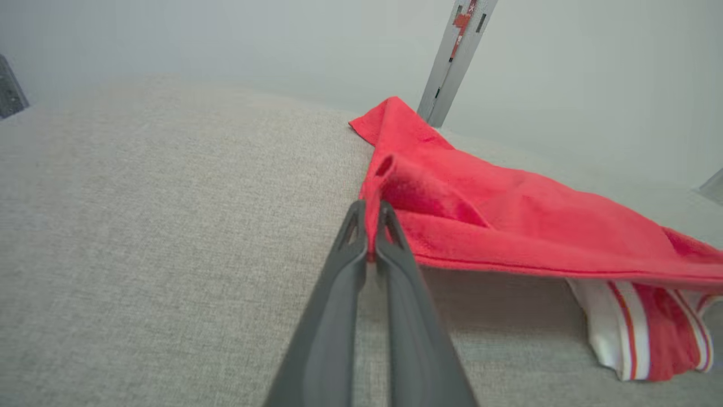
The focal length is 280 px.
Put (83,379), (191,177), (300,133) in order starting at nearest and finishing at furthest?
(83,379)
(191,177)
(300,133)

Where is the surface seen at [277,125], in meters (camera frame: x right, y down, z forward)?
(-0.094, -0.072, 0.294)

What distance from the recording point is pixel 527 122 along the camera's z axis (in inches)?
27.13

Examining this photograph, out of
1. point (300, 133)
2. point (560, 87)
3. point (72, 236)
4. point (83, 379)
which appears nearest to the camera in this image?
point (83, 379)

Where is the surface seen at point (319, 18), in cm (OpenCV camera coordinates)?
(-9.1, -34.4, 54.0)

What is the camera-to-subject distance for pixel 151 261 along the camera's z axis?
154 mm

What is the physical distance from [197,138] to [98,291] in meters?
0.15

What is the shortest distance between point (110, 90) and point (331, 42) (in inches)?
15.78

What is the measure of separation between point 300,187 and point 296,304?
0.10m

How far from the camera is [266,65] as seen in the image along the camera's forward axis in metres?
0.59

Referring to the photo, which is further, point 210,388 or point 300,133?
point 300,133

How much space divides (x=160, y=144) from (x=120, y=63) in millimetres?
552

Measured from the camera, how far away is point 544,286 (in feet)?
0.65

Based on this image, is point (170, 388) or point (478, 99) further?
point (478, 99)

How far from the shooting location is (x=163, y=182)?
0.20m

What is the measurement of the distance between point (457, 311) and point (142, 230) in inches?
8.03

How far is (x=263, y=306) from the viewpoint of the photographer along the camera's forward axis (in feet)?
0.49

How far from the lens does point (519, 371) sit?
6.04 inches

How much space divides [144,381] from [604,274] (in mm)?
226

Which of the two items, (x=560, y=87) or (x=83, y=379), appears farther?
(x=560, y=87)

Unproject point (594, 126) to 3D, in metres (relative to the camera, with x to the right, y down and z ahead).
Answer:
(0.588, -0.170, 0.696)

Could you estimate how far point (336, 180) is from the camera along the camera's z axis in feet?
0.79

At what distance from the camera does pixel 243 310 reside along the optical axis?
14.6 cm
